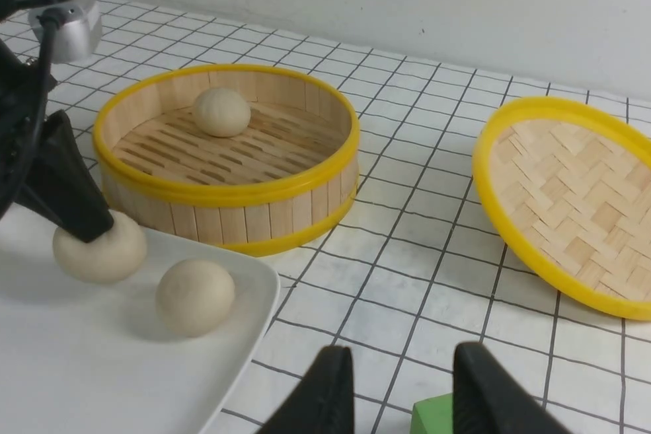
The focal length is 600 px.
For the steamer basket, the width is 20.3 cm.
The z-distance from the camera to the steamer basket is 43.9 cm.
